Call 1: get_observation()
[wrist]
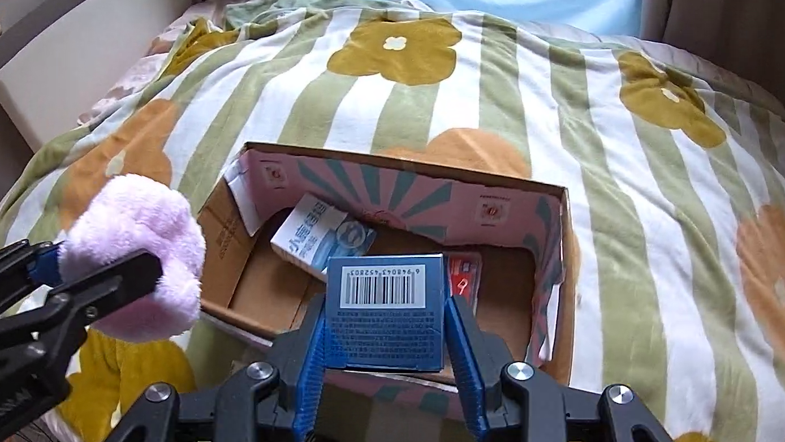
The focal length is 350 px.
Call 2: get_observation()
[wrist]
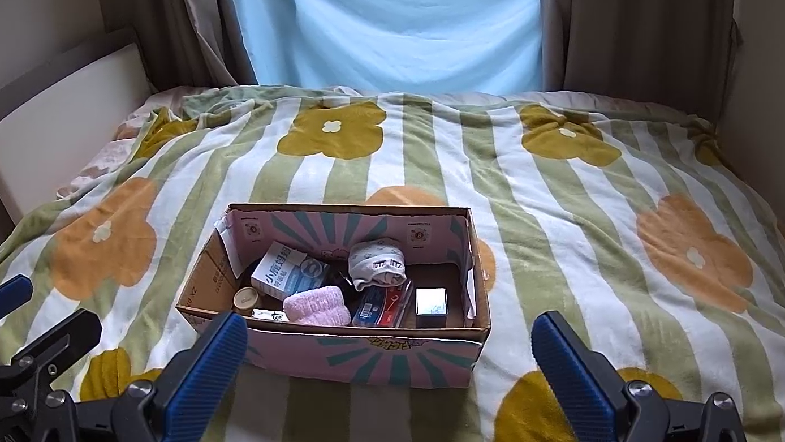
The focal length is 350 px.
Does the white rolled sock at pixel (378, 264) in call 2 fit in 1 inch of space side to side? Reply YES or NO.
NO

